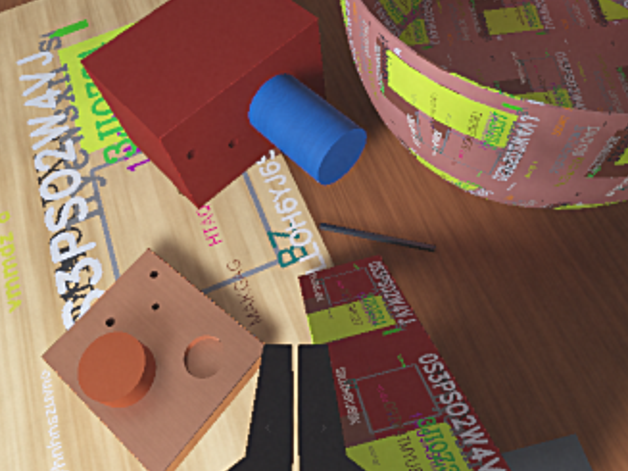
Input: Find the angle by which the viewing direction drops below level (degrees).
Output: 64 degrees
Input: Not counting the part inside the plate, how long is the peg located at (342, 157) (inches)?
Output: 2.2 in
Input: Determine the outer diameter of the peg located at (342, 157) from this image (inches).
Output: 1.4 in
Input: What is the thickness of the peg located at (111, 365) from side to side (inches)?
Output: 1.3 in
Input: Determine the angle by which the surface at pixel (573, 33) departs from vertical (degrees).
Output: 90 degrees
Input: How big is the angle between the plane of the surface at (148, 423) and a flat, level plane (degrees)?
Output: 0 degrees
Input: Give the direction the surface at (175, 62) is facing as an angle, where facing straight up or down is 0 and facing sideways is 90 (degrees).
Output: 0 degrees
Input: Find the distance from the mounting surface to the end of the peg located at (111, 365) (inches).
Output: 0.6 in
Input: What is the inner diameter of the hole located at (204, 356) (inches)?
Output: 0.8 in
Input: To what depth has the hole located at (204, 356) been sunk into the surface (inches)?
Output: 0.2 in
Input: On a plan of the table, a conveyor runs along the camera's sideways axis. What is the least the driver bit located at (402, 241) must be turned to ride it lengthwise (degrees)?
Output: 15 degrees
